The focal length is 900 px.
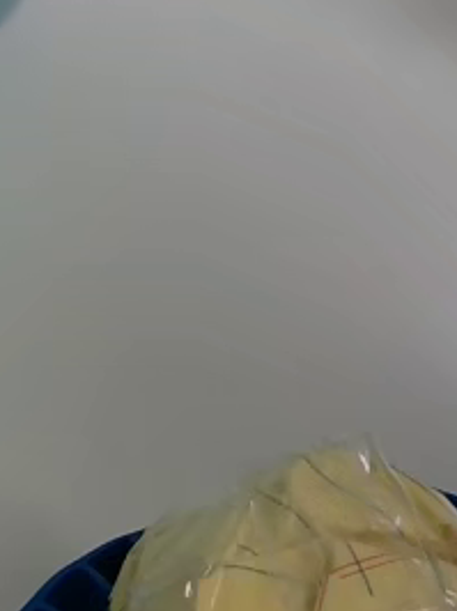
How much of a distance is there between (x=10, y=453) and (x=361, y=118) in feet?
0.67

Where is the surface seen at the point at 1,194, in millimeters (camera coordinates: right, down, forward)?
(-79, -39, 320)

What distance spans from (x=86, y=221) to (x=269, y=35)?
135 mm

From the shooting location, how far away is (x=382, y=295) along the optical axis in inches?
13.08

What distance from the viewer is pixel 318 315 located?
32.1 cm

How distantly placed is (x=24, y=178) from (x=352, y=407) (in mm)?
141

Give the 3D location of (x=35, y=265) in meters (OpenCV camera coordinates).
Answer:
(-0.064, -0.014, 0.308)

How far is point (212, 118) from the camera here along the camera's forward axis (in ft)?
1.18

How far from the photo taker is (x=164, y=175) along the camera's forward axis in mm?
340

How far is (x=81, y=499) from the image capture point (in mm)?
270

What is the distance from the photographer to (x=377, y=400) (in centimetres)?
30.7

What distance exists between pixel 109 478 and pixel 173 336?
0.175ft

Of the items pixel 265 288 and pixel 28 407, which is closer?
pixel 28 407

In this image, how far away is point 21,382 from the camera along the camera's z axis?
28.5cm

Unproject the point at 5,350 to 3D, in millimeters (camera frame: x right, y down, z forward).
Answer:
(-69, 14, 290)

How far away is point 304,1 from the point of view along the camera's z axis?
16.25 inches

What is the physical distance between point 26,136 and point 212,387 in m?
0.12

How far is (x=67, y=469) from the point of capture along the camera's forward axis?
0.899 feet

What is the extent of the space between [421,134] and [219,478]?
18.4 cm
